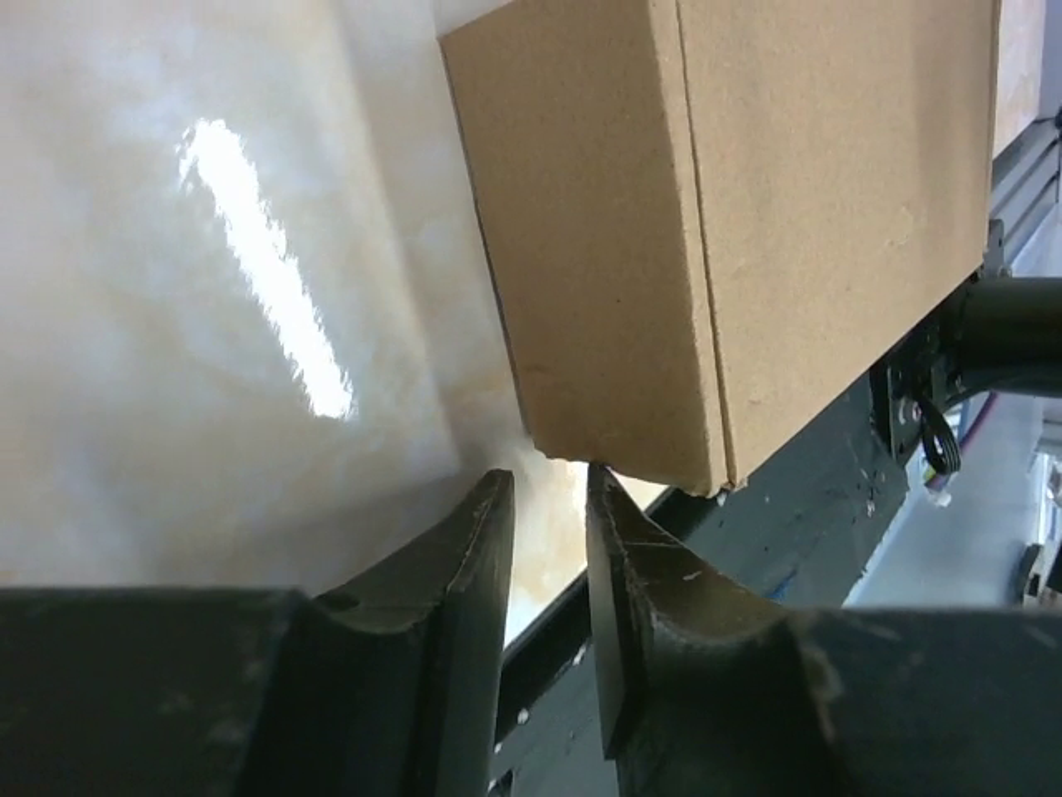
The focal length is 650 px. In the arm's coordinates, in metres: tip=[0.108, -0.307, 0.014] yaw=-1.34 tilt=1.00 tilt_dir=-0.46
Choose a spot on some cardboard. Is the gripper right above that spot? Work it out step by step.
Cardboard: at (732, 191)
Going straight down, the gripper lands at: (515, 474)
Error right in the image ≈ 0.003 m
Error up in the image ≈ 0.060 m
Image right, in the arm's axes = (cos(yaw), sin(yaw)) = (cos(-1.34), sin(-1.34)) = (0.229, -0.973)
Image up, in the arm's axes = (-sin(yaw), cos(yaw)) = (0.973, 0.229)
Move = error right * image right + error up * image up = 0.003 * (0.229, -0.973) + 0.060 * (0.973, 0.229) = (0.059, 0.011) m
Goal = tip + move = (0.108, -0.307) + (0.059, 0.011) = (0.167, -0.296) m
Distance to move = sqrt(0.059^2 + 0.011^2) = 0.060 m
Lined up (within 0.02 m)? 0.060 >= 0.02, so no
